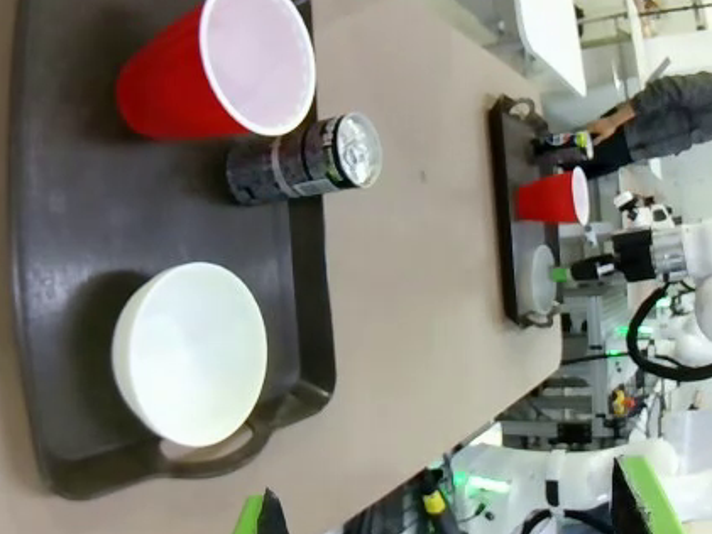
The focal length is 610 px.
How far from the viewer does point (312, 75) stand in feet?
1.272

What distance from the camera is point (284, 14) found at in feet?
1.230

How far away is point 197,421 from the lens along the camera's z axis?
377 mm

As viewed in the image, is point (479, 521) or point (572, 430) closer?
point (479, 521)

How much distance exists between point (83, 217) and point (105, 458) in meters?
0.159

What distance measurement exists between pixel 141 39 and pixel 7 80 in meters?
0.119

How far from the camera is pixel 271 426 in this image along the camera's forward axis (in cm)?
47.7

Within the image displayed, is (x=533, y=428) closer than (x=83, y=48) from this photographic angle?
No

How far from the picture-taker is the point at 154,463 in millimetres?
388

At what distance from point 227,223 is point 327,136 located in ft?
0.371

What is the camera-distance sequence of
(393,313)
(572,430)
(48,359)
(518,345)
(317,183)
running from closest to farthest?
(48,359)
(317,183)
(393,313)
(518,345)
(572,430)

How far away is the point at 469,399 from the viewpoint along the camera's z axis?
2.954 ft

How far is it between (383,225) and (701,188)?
182.37 inches

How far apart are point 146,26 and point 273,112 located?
0.453 ft

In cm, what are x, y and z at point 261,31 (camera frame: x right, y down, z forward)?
(-6.4, -15.4, 38.1)

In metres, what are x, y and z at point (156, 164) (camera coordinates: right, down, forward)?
(-0.146, -0.073, 0.427)

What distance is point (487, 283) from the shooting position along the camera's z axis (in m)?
1.004

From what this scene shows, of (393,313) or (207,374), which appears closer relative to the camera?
(207,374)

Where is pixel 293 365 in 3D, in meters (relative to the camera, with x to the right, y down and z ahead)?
(-0.056, 0.088, 0.539)

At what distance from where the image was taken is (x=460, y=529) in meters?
1.071

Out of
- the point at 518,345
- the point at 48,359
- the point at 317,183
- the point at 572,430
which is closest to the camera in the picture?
the point at 48,359

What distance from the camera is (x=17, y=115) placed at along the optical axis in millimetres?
319

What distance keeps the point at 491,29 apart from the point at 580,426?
207.2cm
